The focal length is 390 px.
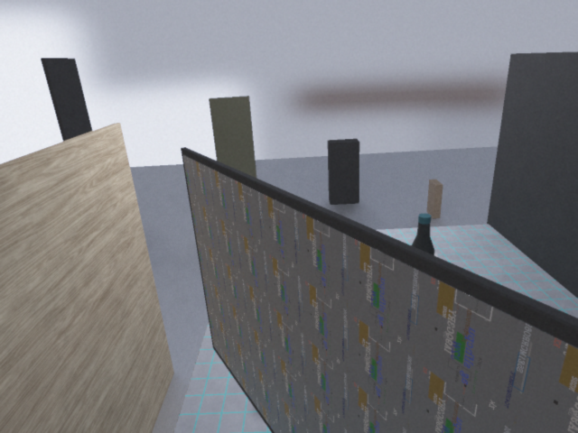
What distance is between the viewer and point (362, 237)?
263 mm

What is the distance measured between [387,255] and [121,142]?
1.280 metres

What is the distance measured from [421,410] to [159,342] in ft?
4.922

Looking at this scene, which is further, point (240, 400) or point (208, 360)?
point (208, 360)

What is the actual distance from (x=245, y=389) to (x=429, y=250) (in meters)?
0.587

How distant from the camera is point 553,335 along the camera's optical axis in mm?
169

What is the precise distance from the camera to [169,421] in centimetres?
149.3

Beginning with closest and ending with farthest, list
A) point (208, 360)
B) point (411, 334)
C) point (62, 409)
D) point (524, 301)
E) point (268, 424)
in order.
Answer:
point (524, 301)
point (411, 334)
point (268, 424)
point (208, 360)
point (62, 409)

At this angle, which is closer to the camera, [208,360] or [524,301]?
[524,301]

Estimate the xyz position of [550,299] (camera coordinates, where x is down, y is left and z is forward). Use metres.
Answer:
(0.211, -0.667, 0.998)

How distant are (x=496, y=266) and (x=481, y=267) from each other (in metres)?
0.043

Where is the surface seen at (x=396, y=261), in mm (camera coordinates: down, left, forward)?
(27, -66, 240)

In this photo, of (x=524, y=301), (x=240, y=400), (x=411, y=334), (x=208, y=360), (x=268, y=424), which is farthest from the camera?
(x=208, y=360)

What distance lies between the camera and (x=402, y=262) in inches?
9.30

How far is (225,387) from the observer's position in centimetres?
78.8

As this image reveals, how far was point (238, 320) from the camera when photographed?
533 millimetres

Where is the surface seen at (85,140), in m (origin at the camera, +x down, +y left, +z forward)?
(-0.214, 0.572, 1.098)

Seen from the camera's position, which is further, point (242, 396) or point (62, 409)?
point (62, 409)

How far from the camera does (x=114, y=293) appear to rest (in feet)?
4.000

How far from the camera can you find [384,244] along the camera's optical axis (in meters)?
0.246

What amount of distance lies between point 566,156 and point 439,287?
1029 mm

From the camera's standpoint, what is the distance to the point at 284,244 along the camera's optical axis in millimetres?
361

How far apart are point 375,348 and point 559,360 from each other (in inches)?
5.10
